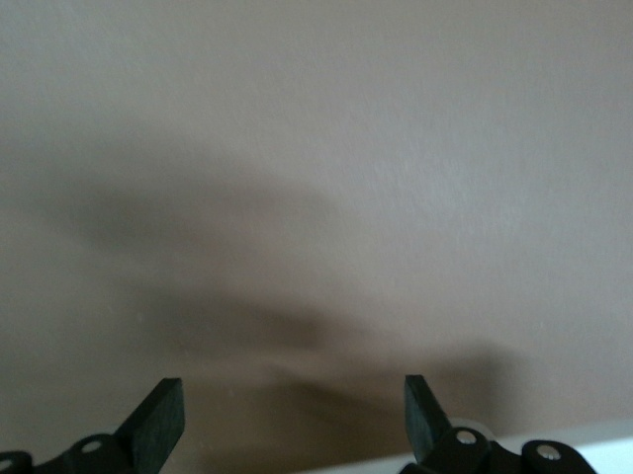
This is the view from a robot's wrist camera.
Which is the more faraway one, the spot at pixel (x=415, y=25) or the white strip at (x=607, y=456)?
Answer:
white strip at (x=607, y=456)
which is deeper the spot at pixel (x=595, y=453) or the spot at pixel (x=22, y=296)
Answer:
spot at pixel (x=595, y=453)
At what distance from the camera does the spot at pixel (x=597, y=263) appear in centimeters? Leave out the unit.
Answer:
20.6
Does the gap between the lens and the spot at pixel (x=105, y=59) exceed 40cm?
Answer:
no
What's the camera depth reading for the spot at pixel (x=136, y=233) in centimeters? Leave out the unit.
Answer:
19.1
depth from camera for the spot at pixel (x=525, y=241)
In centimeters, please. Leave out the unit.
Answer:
20.2
